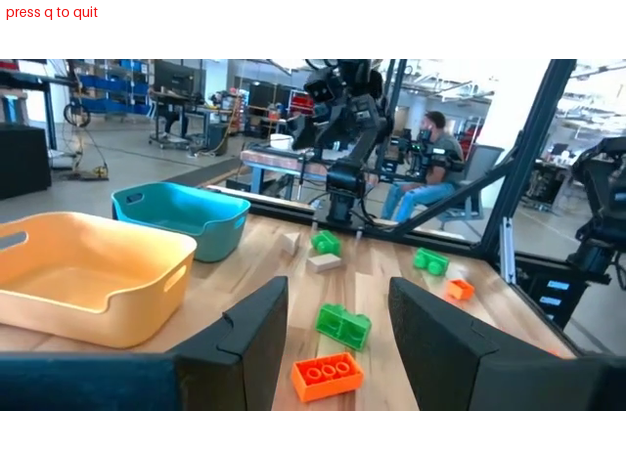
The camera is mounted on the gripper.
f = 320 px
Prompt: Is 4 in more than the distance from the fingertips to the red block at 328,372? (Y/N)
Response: N

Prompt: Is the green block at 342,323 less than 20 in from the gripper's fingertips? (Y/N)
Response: Y

